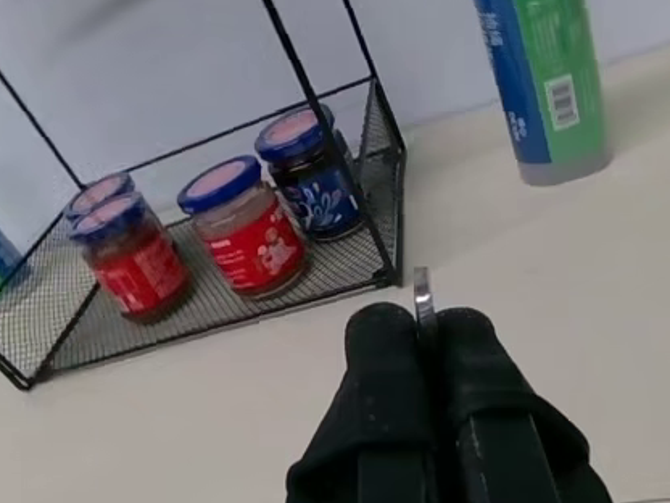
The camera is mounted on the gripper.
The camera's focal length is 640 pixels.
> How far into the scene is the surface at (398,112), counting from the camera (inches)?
approximately 21.3 in
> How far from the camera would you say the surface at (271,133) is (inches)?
approximately 17.2 in
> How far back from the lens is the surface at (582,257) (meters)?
approximately 0.337 m
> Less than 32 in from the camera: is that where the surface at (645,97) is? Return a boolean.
true
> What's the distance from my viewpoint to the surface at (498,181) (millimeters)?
approximately 432 mm
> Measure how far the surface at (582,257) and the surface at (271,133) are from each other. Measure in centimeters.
approximately 21.9 cm
